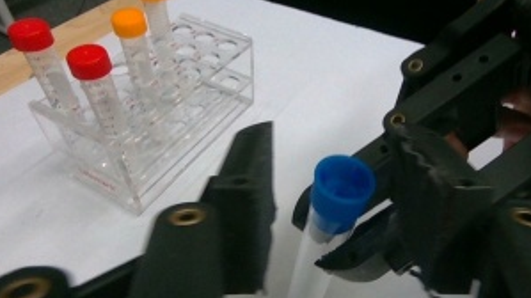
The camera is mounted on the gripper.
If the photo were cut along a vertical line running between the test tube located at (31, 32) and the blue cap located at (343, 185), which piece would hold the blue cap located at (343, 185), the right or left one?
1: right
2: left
1
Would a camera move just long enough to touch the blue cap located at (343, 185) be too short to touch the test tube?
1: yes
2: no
1
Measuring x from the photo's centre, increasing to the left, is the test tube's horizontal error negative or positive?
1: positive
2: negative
1
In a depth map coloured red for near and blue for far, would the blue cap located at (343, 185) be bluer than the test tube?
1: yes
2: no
2
